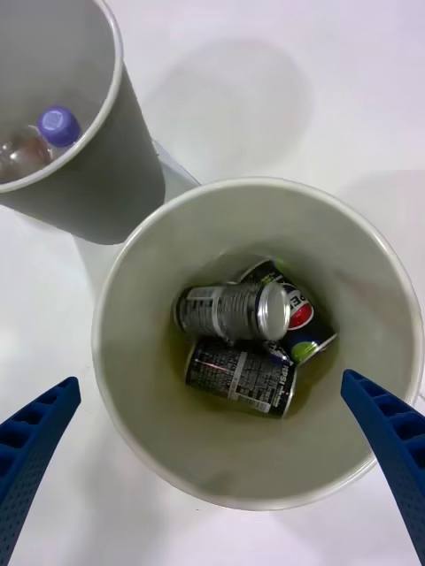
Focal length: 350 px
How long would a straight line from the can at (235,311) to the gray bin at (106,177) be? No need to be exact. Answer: 16 centimetres or so.
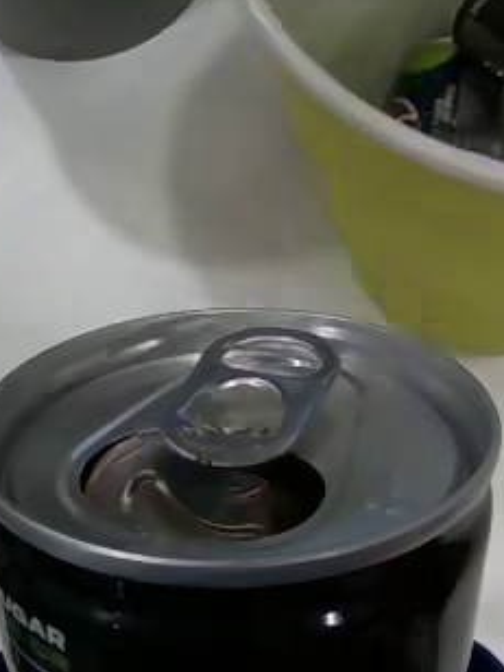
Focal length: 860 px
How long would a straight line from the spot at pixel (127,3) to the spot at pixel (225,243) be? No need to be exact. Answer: 14 centimetres or so.
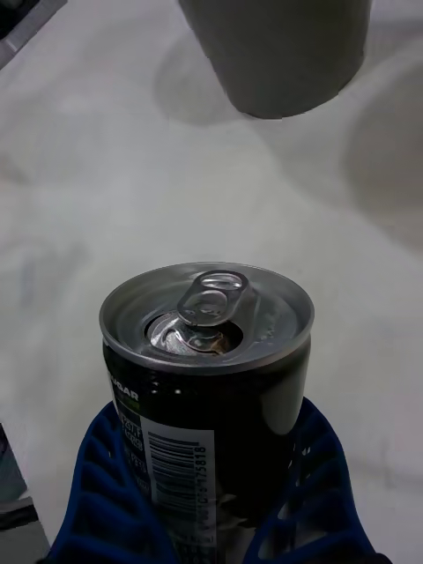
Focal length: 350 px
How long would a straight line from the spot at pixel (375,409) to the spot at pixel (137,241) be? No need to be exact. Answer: 27 centimetres or so.
